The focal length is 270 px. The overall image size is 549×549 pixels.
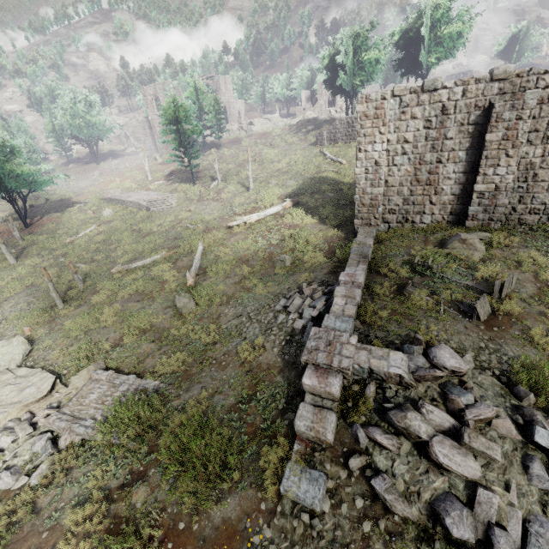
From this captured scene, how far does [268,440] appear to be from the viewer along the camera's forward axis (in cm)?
657

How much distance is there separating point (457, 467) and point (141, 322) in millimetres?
12119

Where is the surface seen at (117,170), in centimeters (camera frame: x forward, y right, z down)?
(5019, -2862, -1906)

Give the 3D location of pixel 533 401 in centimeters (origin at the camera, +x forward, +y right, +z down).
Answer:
(629, 593, 292)

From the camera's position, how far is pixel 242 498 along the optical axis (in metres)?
5.79

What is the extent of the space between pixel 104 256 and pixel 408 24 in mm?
42829

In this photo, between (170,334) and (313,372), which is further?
(170,334)

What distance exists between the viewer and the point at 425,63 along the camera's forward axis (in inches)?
1314

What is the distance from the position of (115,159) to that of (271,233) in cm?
5433

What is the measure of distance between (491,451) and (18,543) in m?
9.94

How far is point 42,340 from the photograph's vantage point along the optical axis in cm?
1262

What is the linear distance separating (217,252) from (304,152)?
23.1 m

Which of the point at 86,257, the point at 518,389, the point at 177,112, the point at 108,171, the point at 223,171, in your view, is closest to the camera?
the point at 518,389

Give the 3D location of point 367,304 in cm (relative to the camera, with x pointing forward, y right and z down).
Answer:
(935, 317, 104)

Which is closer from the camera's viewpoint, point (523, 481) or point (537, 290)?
point (523, 481)

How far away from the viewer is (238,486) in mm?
5996

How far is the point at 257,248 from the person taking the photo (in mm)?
16141

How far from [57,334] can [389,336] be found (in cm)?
1444

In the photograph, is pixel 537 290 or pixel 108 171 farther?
pixel 108 171

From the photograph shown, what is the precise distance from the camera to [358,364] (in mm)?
6832

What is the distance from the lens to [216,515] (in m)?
5.64

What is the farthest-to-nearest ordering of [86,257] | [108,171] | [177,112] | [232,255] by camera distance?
[108,171]
[177,112]
[86,257]
[232,255]

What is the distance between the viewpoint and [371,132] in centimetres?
1244
